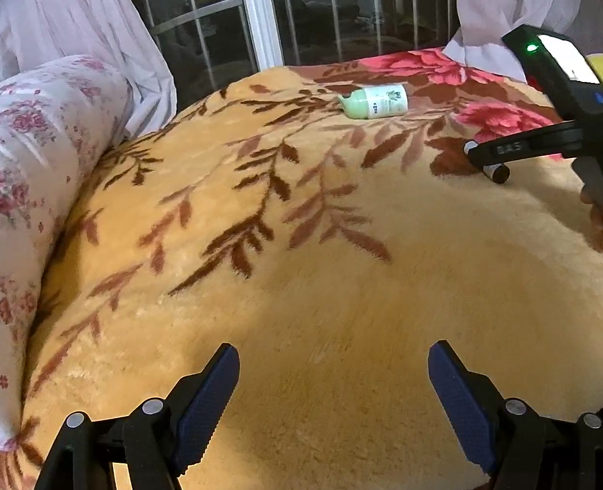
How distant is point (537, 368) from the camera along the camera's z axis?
0.108m

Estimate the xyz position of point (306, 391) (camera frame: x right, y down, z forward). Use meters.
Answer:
(0.001, 0.072, 0.134)

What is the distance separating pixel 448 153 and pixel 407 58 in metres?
0.410

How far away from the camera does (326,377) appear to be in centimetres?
13.7

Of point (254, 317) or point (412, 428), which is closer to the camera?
point (412, 428)

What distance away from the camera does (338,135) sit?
349 millimetres

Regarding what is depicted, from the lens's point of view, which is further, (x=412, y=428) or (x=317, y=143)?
(x=317, y=143)

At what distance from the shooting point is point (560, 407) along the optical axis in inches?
3.68

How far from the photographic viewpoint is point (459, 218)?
8.60 inches

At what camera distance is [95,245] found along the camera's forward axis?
0.948 ft

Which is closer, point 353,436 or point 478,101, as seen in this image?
point 353,436

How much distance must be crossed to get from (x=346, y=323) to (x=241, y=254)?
4.32 inches

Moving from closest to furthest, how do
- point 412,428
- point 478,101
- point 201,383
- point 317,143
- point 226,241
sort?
point 201,383, point 412,428, point 226,241, point 317,143, point 478,101

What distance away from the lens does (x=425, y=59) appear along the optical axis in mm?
538

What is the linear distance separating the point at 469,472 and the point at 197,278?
0.218 meters

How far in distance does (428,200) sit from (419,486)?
8.79 inches

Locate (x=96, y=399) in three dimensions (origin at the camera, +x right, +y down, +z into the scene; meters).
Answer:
(-0.140, 0.096, 0.144)

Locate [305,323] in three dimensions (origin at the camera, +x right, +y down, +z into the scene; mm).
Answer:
(2, 44, 164)

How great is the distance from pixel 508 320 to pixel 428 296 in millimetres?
50

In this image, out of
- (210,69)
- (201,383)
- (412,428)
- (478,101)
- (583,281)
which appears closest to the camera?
(201,383)

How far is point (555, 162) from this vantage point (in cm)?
26.8

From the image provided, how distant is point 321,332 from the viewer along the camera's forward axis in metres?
0.158
